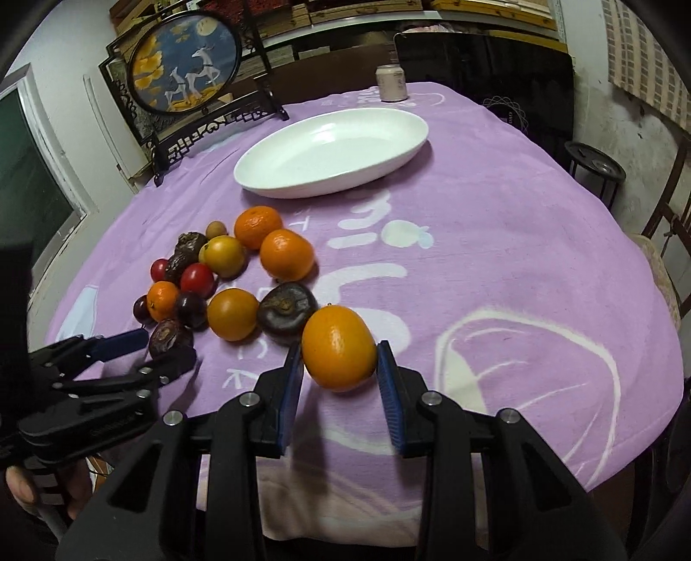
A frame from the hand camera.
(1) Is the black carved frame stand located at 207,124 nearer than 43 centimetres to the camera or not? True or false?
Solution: False.
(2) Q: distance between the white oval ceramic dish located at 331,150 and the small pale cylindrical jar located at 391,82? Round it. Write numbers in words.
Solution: Thirty-one centimetres.
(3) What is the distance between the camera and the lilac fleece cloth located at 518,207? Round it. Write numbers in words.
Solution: Nineteen centimetres.
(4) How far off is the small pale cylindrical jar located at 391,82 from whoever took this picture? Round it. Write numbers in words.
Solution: Forty-five centimetres.
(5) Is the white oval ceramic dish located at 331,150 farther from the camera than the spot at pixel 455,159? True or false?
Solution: True.
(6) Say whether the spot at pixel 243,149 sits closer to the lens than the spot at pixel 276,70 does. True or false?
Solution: True.
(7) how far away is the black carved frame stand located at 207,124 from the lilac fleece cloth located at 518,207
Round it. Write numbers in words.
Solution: Seventy-two centimetres.
